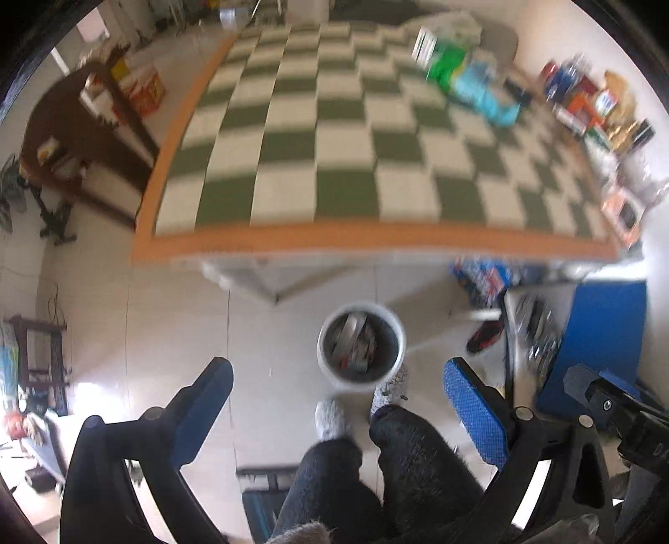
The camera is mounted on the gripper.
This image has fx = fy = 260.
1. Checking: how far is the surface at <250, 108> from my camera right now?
322 millimeters.
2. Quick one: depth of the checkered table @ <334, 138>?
305 millimeters.
